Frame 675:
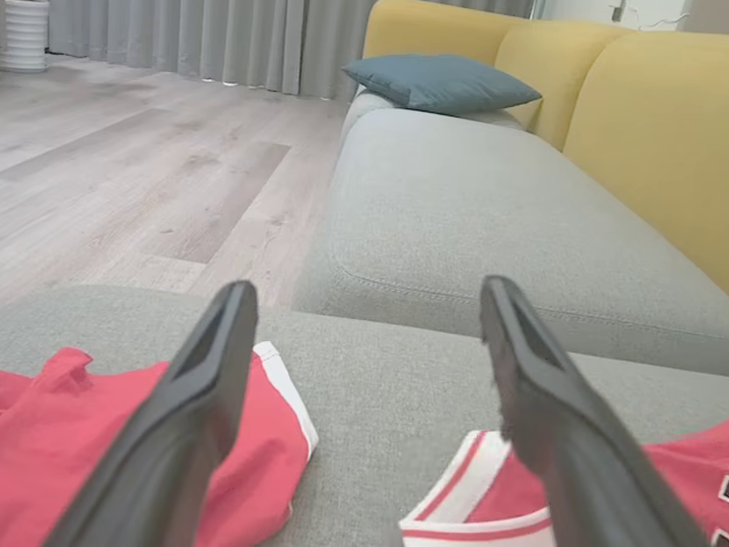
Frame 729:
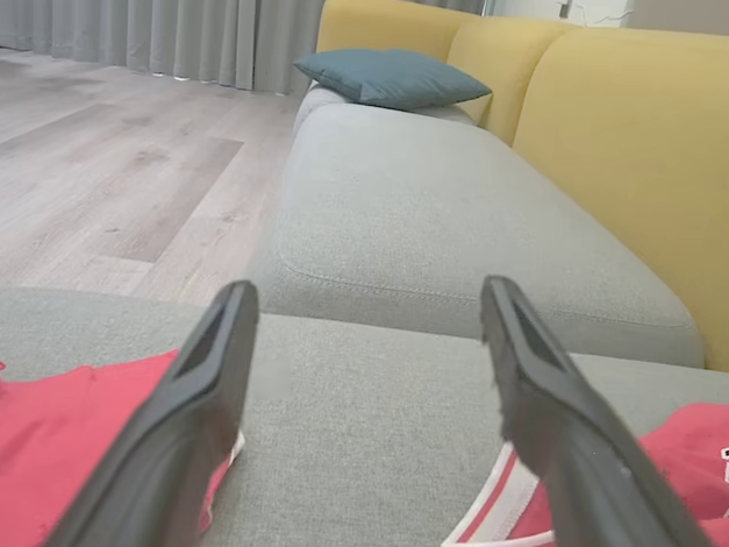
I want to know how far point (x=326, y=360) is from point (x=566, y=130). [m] 1.05 metres
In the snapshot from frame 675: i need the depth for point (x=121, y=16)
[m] 3.51 metres
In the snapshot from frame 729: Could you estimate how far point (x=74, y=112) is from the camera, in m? 2.34 metres
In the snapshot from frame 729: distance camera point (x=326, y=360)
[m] 0.41 metres
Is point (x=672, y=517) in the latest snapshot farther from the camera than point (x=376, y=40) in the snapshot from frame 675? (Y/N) N
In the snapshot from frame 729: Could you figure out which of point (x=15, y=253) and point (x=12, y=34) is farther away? point (x=12, y=34)
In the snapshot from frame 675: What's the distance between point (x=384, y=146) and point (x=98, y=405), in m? 0.90 metres
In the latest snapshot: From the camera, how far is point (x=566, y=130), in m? 1.27 metres
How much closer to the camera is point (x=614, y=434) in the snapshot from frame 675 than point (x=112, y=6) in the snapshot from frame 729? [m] 3.30 metres
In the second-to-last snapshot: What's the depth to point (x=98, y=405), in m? 0.31 metres
